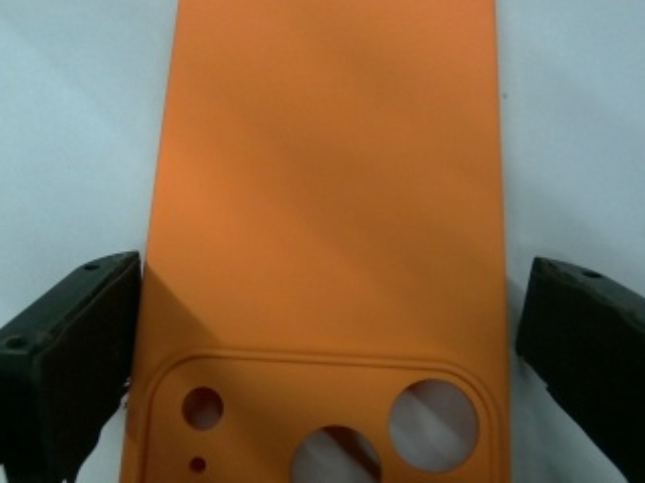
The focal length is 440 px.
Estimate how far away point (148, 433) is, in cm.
7.4
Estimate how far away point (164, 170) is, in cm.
8.4
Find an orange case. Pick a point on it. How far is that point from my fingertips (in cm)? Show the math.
Where the fingertips would meet: at (322, 266), depth ≈ 11.2 cm
Orange case: at (325, 202), depth ≈ 8.3 cm
Ahead = object depth - fingertip depth = 8.3 - 11.2 = -2.9 cm
Right of the fingertips ≈ -0.2 cm
Down from the fingertips ≈ -1.4 cm
Straight-line distance = √(ahead² + right² + down²) = √((-2.9)² + (-0.2)² + (-1.4)²) = 3.2 cm
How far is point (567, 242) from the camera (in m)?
0.103
